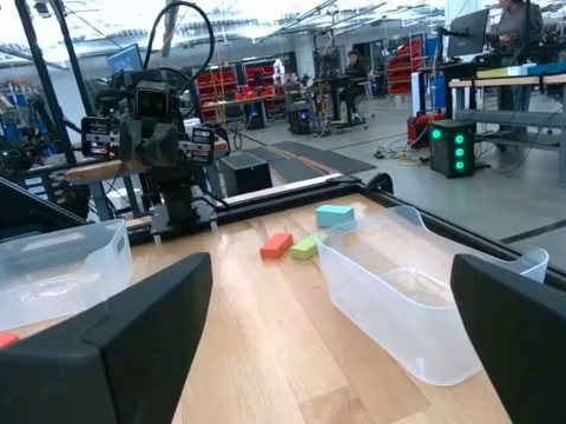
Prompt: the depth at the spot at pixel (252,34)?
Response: roughly 5.10 m

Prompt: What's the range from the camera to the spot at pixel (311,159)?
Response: roughly 4.57 m

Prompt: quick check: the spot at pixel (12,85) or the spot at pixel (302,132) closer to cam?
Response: the spot at pixel (12,85)

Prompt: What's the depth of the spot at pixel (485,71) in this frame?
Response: roughly 3.39 m

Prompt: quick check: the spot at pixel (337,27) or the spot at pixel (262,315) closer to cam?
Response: the spot at pixel (262,315)

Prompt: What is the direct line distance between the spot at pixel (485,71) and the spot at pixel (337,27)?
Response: roughly 2.50 m

